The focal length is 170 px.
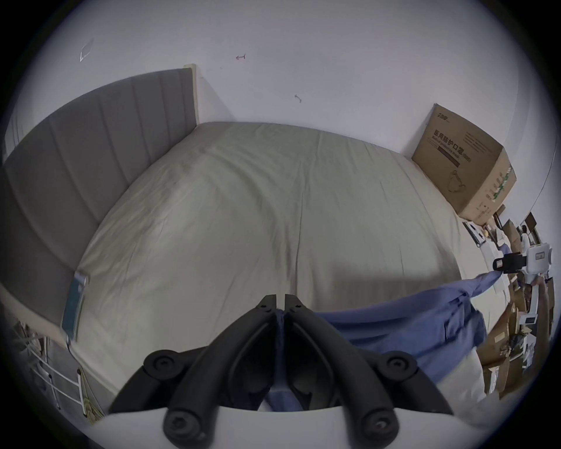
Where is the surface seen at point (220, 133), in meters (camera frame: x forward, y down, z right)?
(0.684, -0.440, -0.287)

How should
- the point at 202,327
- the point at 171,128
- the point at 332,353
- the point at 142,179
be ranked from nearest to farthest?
the point at 332,353
the point at 202,327
the point at 142,179
the point at 171,128

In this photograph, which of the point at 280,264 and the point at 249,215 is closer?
the point at 280,264

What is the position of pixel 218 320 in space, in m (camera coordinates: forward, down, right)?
(0.214, 0.144, -0.095)

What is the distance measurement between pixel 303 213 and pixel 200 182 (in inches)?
11.51

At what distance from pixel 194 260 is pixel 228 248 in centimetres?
6.8

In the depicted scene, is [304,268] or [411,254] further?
[411,254]

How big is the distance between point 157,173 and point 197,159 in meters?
0.146

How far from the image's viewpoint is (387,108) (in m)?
0.717

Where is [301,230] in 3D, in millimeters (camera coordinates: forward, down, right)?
(347, 11, 44)

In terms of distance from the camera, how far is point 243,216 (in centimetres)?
35.3

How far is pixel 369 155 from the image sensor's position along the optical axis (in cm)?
71.9

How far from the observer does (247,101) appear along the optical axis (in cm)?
76.1

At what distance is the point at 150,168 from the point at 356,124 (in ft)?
3.581

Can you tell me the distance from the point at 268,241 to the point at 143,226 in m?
0.295

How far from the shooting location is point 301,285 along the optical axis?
269 mm

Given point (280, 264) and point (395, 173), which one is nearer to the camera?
point (280, 264)

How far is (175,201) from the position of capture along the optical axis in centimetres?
36.1

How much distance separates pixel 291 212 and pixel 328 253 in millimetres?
124

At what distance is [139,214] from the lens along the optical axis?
320mm

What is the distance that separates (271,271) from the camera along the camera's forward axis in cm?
28.0

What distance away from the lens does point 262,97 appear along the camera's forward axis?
0.748 m

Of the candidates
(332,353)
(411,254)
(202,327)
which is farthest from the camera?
(411,254)
